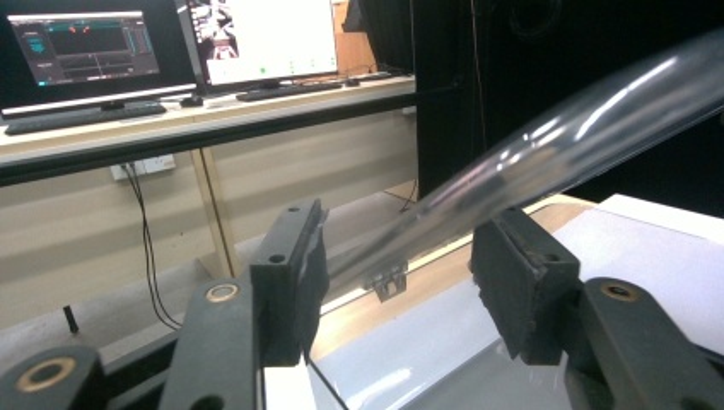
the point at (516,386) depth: 24.6 cm
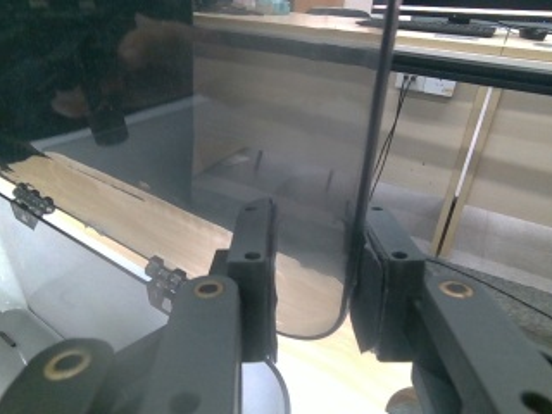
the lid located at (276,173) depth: 9.5 cm
